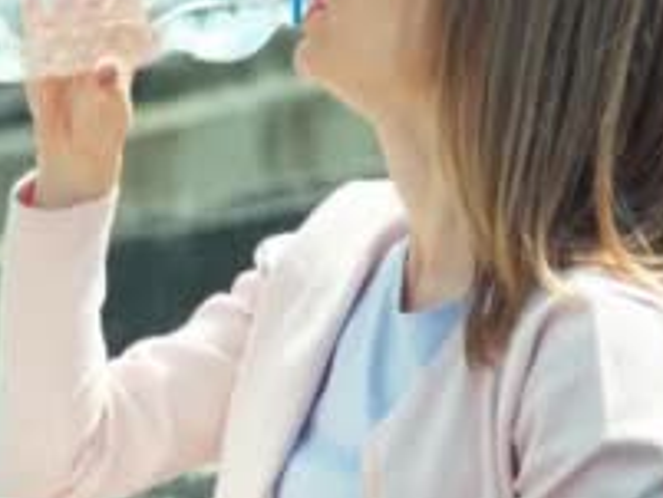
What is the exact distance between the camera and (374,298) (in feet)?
12.8

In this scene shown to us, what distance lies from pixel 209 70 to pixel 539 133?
28.5 feet

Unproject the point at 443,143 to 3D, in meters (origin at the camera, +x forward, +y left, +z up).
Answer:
(3.73, -0.11, 0.10)

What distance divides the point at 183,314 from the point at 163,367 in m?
2.17

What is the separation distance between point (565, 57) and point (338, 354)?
1.36 ft

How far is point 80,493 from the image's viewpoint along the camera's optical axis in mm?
4171

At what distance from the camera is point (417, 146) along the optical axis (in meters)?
3.81

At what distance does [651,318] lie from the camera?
352 cm

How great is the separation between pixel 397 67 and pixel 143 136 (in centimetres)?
620

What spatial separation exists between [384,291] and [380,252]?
69 mm

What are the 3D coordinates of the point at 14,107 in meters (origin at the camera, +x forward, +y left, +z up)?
(14.63, 1.19, 0.53)

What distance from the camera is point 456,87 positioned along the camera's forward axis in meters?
3.69

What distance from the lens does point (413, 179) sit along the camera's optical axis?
12.6ft

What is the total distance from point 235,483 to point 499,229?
45 cm

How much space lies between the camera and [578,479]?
134 inches

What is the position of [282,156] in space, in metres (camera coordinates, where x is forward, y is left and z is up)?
(9.14, 0.12, 0.22)

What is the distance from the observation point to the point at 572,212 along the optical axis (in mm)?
3659

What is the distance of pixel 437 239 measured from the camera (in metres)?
3.81
